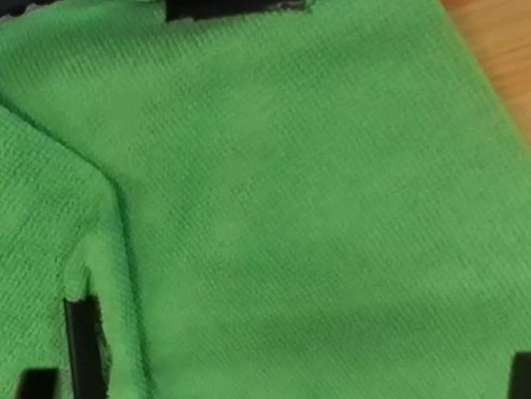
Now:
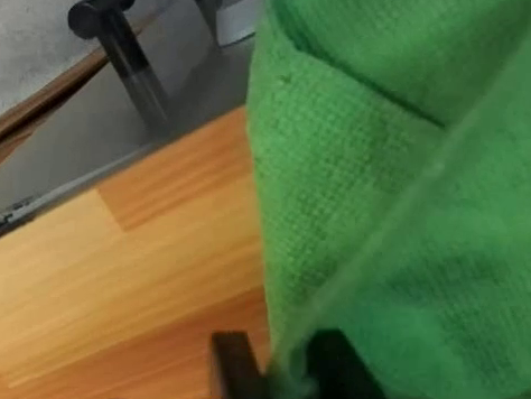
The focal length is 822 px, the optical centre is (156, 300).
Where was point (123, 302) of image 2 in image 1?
out of view
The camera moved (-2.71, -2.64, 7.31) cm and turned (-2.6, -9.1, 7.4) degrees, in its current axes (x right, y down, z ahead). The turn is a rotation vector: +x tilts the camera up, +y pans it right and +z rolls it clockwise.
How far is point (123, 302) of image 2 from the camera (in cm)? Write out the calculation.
In image 1: out of view, so can't triangulate
Estimated depth ≈ 25.1 cm
